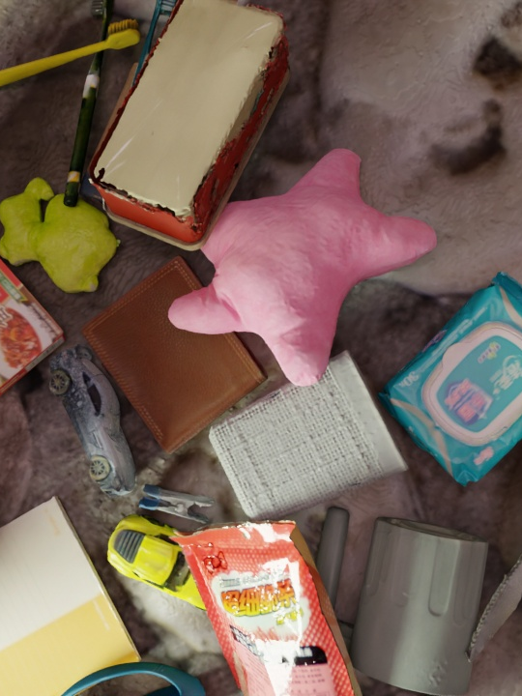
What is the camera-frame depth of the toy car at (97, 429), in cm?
68.0
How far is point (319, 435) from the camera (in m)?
0.59
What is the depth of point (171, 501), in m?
0.67
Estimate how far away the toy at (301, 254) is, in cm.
64.4
